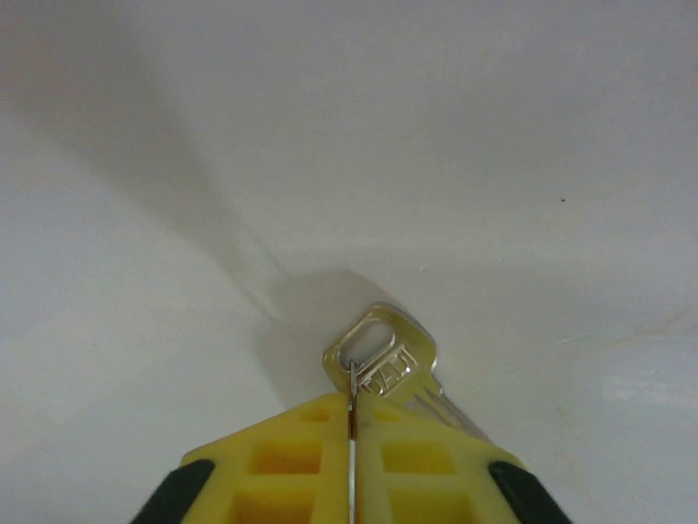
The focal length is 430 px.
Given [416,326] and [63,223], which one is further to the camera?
[63,223]

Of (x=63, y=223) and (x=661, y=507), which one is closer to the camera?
(x=661, y=507)

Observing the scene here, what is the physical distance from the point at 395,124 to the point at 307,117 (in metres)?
0.02

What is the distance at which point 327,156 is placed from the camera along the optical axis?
9.4 centimetres

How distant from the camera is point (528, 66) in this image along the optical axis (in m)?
0.08

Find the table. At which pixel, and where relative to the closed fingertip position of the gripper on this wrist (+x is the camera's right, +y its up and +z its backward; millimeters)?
[545,164], offset (37, 52, 13)

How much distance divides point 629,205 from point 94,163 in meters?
0.13

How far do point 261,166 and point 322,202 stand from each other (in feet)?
0.06

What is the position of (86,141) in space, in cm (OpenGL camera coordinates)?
(-6.9, 3.2, -11.3)

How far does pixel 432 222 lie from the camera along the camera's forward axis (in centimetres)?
9.1

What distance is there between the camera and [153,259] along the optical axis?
0.381 feet

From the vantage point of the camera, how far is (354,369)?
0.10m

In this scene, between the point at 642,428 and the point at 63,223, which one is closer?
the point at 642,428

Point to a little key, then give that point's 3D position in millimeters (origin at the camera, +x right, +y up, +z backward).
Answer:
[384,352], at (8, -20, -97)

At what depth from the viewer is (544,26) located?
0.248 ft

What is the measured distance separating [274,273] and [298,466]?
0.153ft

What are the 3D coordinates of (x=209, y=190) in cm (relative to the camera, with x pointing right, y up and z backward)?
(-3.4, 1.8, -10.5)

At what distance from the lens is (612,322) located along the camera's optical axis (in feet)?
0.28

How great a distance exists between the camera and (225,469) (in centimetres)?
6.2
